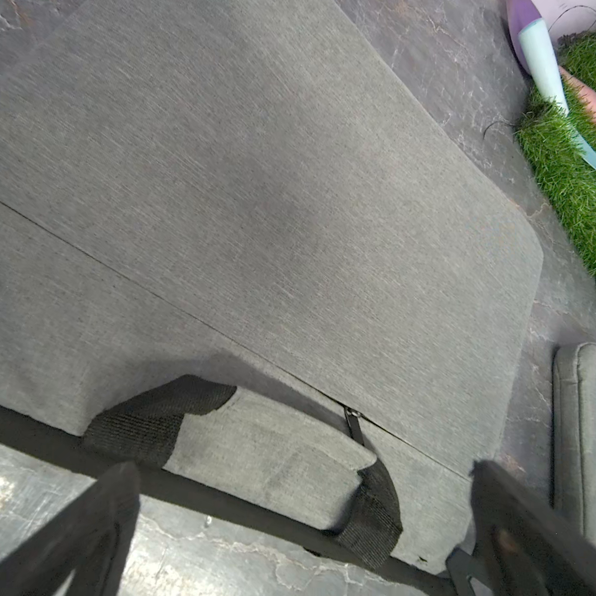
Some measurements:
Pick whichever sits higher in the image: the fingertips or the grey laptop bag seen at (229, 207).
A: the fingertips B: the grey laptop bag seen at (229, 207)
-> B
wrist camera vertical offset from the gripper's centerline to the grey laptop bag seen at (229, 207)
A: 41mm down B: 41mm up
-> B
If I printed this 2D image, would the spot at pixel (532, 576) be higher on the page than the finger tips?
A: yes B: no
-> B
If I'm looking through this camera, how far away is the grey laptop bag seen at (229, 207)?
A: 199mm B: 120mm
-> A
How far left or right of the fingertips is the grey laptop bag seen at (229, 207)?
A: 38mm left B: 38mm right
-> A
